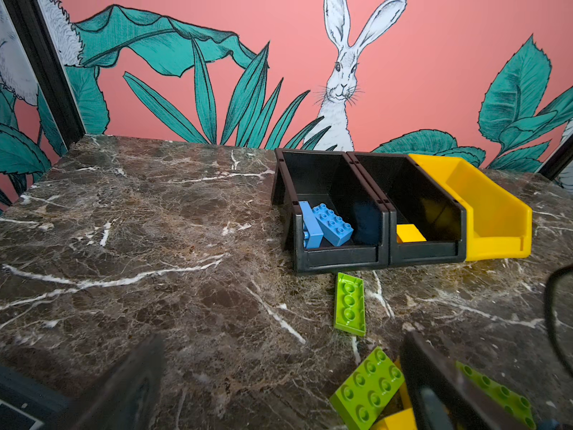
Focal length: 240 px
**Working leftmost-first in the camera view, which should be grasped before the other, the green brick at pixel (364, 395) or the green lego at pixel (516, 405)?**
the green brick

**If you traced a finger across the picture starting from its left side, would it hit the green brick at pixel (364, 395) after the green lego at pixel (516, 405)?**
no

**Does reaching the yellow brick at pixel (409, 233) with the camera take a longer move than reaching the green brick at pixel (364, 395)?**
yes

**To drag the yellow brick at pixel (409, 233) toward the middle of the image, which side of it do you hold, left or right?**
left

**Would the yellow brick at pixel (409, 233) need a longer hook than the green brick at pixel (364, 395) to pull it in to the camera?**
yes

